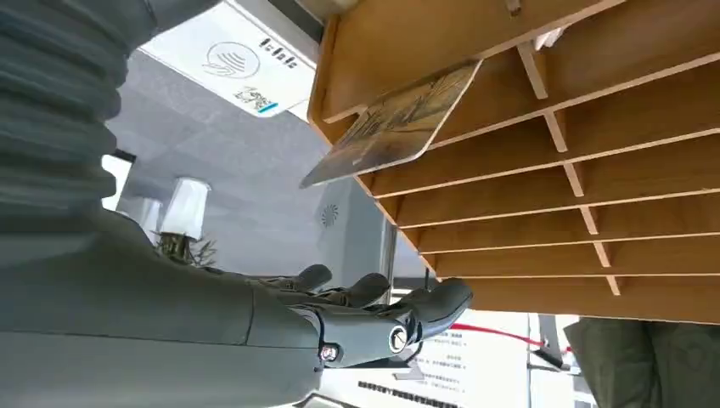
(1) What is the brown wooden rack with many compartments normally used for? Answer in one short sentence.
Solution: It is normally used to hold and sort flat items such as cards, papers or brochures.
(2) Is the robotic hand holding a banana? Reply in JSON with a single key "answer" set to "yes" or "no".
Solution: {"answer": "no"}
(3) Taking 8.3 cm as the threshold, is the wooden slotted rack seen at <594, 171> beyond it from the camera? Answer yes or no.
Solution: Yes.
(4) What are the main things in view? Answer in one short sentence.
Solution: A dark robotic hand and arm, a brown wooden rack with compartments, a thin picture card, a white sign with a hand symbol, white lamp-like objects, a red strap and some dark green fabric are in view.
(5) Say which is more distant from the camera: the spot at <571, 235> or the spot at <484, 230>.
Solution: spot at <484, 230>
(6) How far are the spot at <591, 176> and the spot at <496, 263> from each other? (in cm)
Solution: 8
